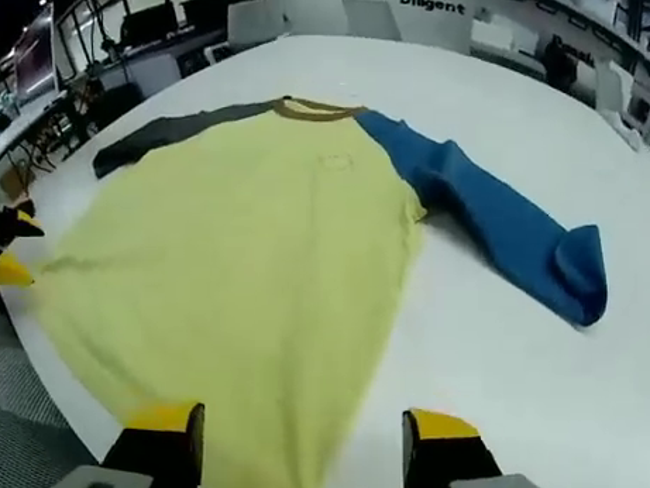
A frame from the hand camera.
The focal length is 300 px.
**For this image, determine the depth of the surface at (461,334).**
7 in

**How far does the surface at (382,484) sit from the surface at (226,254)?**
8 in

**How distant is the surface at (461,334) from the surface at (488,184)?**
7 in

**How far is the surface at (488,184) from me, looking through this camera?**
11 in

